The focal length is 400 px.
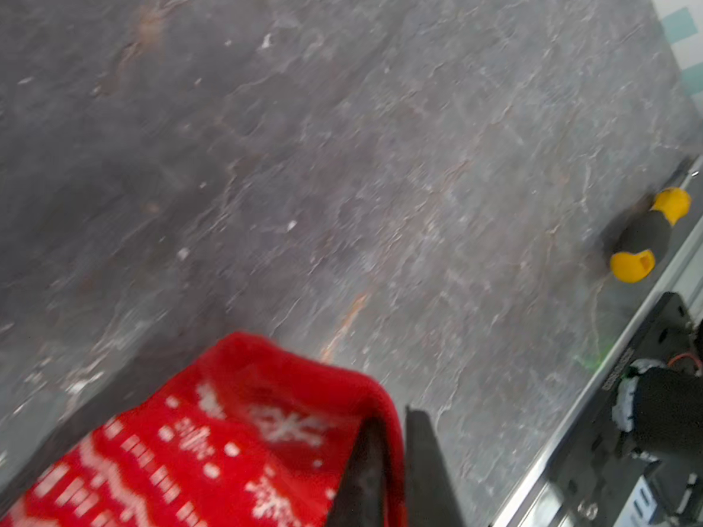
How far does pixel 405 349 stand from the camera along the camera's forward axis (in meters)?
0.242

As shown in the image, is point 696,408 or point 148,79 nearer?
point 148,79

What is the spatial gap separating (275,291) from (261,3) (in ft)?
0.480

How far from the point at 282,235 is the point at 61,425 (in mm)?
116

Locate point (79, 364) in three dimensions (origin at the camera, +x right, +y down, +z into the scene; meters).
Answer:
(-0.114, 0.039, 0.187)

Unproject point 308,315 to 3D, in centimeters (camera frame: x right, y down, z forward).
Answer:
(-2.2, 2.5, 22.1)

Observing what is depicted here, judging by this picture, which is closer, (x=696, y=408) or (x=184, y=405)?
(x=184, y=405)

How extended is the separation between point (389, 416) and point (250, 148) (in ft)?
0.521

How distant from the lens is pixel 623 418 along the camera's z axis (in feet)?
0.962

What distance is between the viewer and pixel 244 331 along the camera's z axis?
210 mm

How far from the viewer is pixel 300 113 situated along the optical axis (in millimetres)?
219

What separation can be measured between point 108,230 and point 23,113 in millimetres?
56

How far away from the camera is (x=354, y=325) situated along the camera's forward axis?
9.08 inches

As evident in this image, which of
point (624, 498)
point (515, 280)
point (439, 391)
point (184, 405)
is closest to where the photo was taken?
point (184, 405)

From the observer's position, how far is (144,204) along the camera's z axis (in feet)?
0.634

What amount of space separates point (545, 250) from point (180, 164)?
0.808ft

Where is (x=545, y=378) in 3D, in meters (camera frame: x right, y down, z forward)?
(0.140, 0.076, 0.283)

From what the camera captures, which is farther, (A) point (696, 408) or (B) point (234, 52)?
(A) point (696, 408)

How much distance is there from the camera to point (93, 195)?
0.612 ft

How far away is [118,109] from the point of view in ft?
0.619

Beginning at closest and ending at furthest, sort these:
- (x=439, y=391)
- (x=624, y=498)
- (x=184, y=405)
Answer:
(x=184, y=405), (x=439, y=391), (x=624, y=498)

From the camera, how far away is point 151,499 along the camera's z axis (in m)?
0.187
